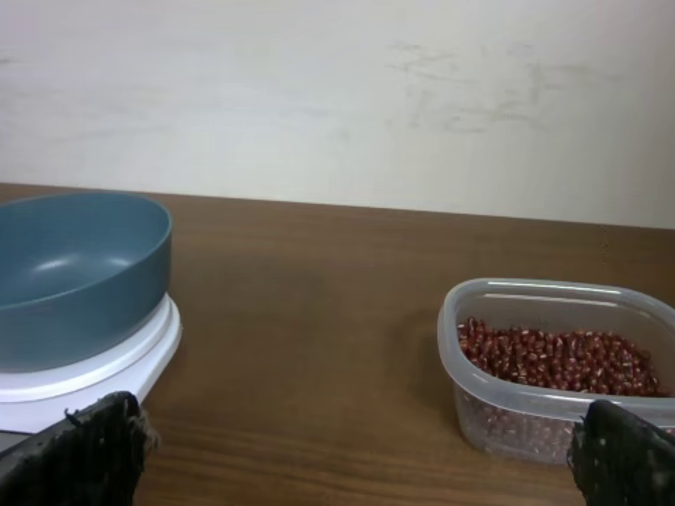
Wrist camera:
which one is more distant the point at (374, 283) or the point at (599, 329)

point at (374, 283)

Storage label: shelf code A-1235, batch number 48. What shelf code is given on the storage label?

The shelf code is A-1235.

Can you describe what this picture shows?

A blue bowl sits on a white base at the left of a brown wooden table, with a clear plastic tub of small red beans at the right and dark gripper fingers at the bottom edge.

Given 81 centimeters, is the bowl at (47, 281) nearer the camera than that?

Yes

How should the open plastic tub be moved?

Keep it level to avoid spills.

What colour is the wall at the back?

White.

